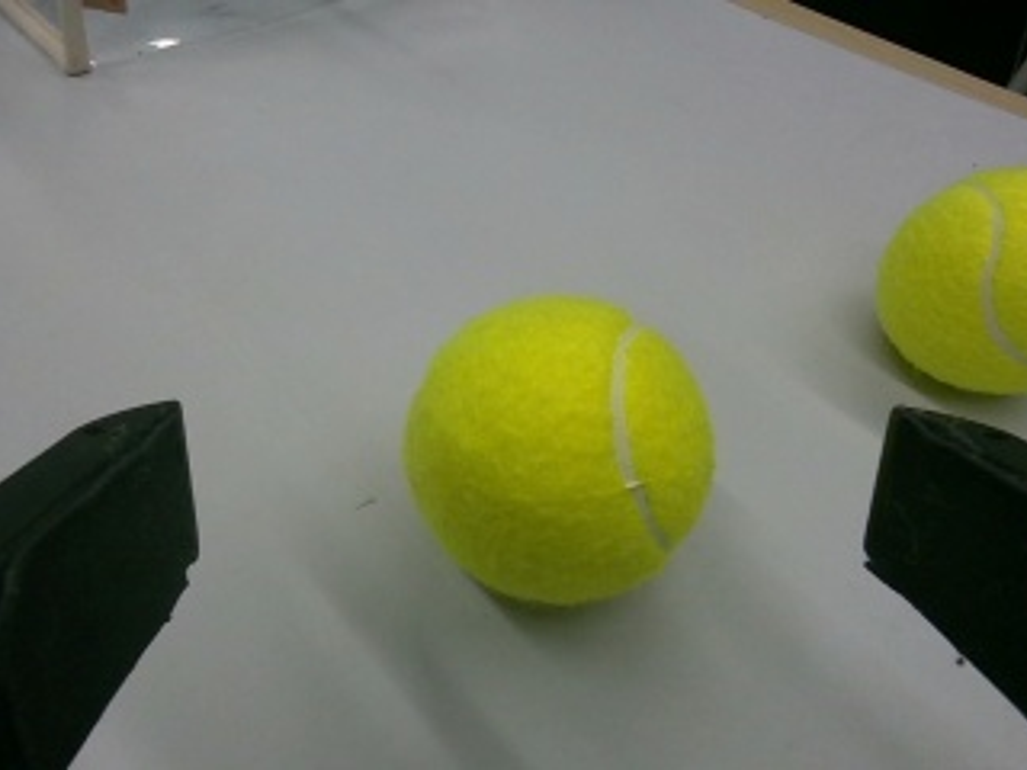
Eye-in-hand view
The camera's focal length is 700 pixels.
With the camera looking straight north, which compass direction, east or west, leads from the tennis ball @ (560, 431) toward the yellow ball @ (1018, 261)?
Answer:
east
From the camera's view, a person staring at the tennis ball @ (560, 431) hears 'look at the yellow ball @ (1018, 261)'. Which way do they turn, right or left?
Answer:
right
